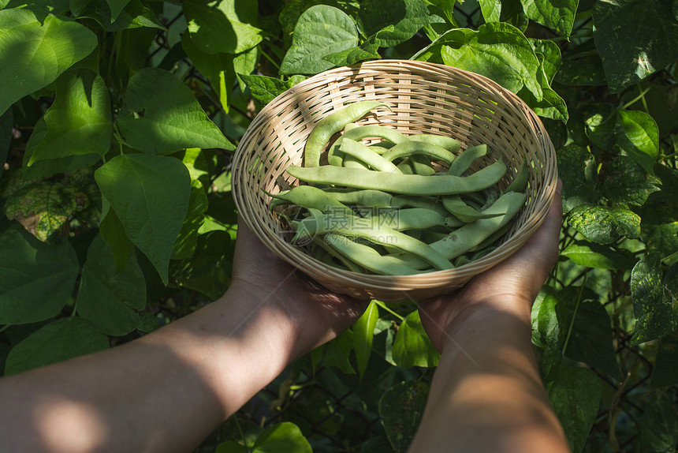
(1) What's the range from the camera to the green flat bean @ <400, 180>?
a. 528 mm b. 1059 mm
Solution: a.
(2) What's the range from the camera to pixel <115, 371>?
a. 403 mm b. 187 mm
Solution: a.
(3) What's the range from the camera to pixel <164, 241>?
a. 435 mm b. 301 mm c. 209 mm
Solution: a.
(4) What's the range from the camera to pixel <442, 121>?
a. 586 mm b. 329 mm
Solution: a.
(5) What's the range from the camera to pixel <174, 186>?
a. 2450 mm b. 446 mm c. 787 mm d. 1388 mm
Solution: b.
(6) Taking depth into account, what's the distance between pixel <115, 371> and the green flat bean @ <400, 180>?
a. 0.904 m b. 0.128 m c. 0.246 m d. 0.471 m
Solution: c.
